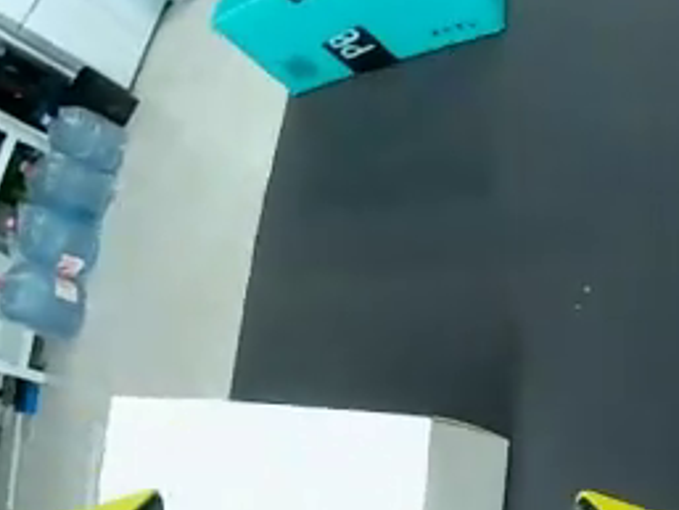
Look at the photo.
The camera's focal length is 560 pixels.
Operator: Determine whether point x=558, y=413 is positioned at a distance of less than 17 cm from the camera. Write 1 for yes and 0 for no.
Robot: 0
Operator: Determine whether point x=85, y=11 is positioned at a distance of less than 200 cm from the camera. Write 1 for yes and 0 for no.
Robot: 0
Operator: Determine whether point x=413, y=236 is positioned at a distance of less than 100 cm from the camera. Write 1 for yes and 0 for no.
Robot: 1
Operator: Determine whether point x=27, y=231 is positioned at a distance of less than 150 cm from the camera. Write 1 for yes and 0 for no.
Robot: 0
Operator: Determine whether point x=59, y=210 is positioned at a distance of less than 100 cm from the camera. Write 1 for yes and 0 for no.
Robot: 0
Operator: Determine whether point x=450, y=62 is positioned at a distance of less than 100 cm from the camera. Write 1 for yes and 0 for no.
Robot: 1
